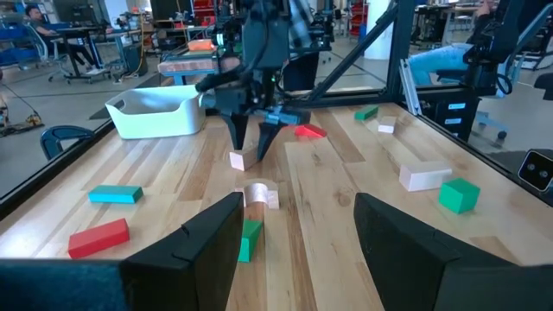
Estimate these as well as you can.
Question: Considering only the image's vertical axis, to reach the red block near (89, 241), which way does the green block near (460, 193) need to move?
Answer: Down.

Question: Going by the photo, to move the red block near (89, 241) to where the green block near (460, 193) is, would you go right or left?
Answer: Right.

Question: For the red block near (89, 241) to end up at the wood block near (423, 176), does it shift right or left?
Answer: Right.

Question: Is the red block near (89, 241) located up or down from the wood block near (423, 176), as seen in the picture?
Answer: Down.

